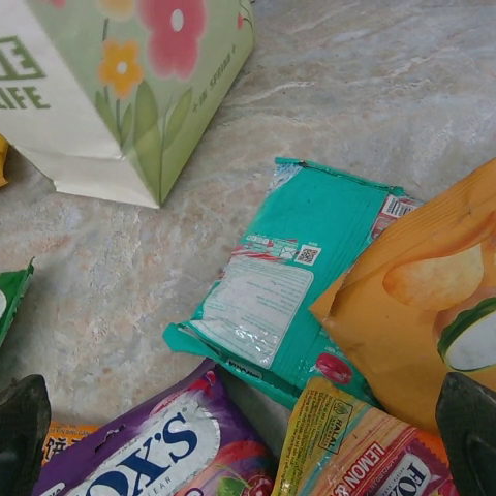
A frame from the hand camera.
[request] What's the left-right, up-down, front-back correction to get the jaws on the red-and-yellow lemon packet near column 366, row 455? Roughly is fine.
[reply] 5 centimeters to the right; 7 centimeters down; 4 centimeters forward
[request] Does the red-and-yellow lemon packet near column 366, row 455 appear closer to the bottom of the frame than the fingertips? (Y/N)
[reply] Y
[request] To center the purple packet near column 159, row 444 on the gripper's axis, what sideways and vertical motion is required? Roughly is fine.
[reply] 4 centimeters to the left; 9 centimeters down
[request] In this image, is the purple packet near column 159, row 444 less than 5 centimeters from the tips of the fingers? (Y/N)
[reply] N
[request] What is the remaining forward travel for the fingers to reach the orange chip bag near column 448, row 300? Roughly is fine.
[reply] about 8 centimeters
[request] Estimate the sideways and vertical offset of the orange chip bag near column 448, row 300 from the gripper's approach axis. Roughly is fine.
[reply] 9 centimeters to the right; 3 centimeters down
